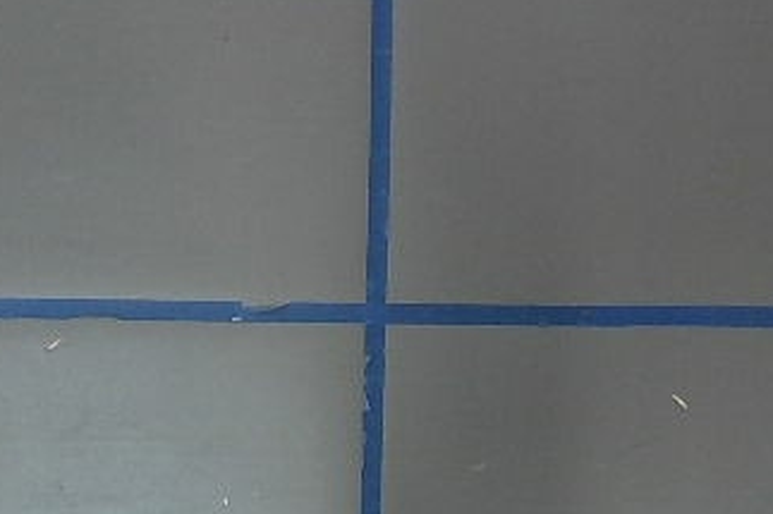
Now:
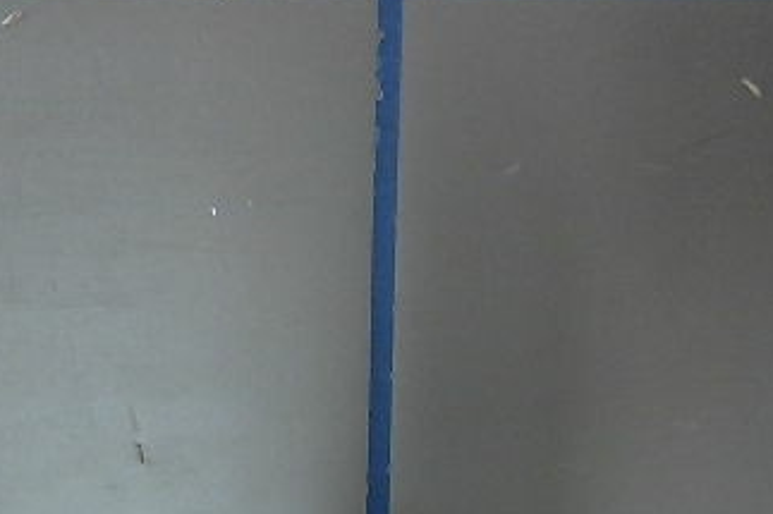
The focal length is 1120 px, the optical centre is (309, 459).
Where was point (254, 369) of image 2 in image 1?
out of view
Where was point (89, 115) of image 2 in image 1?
[121, 422]
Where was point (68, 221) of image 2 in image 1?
[100, 508]
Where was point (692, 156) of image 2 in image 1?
[631, 457]
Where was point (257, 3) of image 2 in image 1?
[264, 332]
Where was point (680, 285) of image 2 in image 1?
out of view
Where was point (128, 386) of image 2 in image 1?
out of view
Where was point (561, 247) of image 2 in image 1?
out of view
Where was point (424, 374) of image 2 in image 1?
out of view
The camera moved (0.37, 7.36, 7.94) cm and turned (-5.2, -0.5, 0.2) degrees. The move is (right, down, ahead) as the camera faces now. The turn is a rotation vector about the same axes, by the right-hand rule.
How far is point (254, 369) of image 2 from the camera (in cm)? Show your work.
Same point in image 1: out of view, so can't triangulate
Estimated depth: about 47.3 cm
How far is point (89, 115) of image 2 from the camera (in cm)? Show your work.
Same point in image 1: (121, 422)
Lens distortion: small
Corrected for the turn = (121, 422) rotated by (5.2, 0.5, -0.2) degrees = (129, 320)
Disparity in y = 320 - 115 = 205 px
Pixels from centre = 320 - 459 = -139 px
Depth = (focal length * move down - pixels from centre * move ahead) / disparity = (1120 * 7.36 - (-139) * 7.94) / 205 = (8243.2 - (-1103.66)) / 205 = 9346.86 / 205 = 45.6 cm
